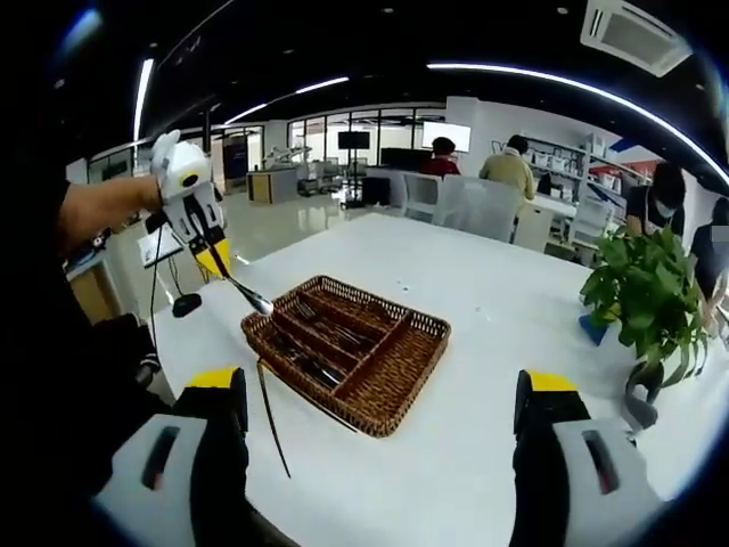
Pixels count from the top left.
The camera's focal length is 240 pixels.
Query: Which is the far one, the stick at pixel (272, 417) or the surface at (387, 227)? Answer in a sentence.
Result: Seen from the camera, of the stick at pixel (272, 417) and the surface at (387, 227) the further one is the surface at (387, 227).
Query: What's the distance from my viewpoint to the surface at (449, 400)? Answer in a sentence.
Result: The depth at the surface at (449, 400) is 0.342 m.
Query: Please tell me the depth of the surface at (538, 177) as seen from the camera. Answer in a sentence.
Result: From the lens, the surface at (538, 177) is about 4.010 m away.
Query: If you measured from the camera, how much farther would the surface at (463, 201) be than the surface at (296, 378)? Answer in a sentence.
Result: Depth-wise, the surface at (463, 201) exceeds the surface at (296, 378) by 0.865 m.
